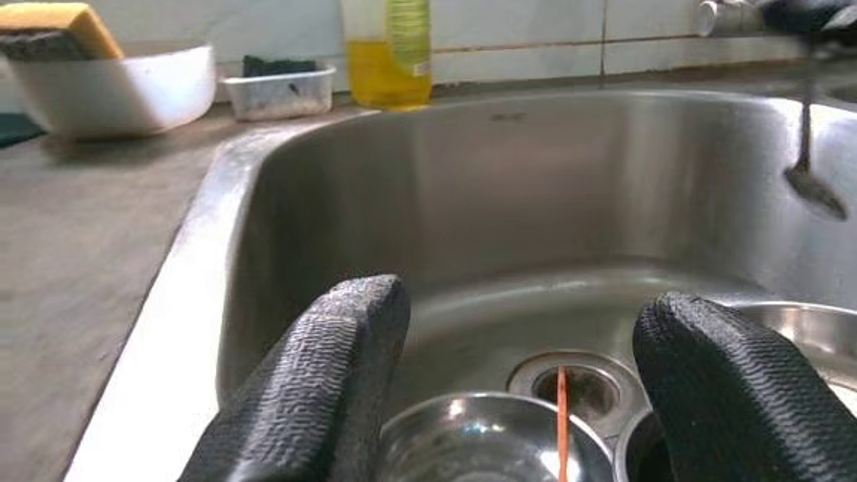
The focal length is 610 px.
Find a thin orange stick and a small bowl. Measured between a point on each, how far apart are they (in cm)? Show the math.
Thin orange stick: pixel (561, 373), depth ≈ 51.2 cm
Small bowl: pixel (154, 90), depth ≈ 41.8 cm
Gap in the image plane ≈ 36.3 cm
Depth gap = 51.2 - 41.8 = 9.4 cm
Total distance = √(gap in the image plane² + depth gap²) = √(36.3² + 9.4²) = 37.5 cm
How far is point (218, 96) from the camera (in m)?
0.491
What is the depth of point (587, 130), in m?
0.568
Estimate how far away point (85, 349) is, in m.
0.189
